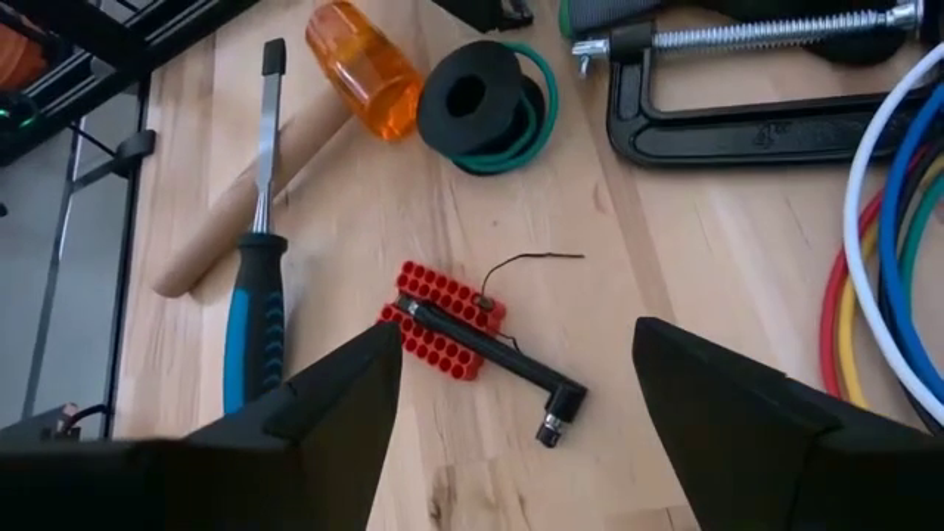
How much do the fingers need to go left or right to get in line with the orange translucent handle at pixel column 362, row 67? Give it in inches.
3.1 left
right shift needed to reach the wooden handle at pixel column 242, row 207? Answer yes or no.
No
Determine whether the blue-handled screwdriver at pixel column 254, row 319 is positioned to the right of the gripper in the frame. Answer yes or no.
No
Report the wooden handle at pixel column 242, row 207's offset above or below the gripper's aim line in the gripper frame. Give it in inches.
1.1 down
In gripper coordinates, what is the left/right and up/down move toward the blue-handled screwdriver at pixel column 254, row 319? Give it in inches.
5.6 left / 3.1 down
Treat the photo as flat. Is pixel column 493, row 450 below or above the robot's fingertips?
Below
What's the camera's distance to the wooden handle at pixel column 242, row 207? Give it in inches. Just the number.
13.7
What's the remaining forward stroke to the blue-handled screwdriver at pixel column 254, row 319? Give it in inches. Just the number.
6.5
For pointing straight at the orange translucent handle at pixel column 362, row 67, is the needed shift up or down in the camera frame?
up
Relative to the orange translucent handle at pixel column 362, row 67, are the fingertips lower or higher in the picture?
Lower
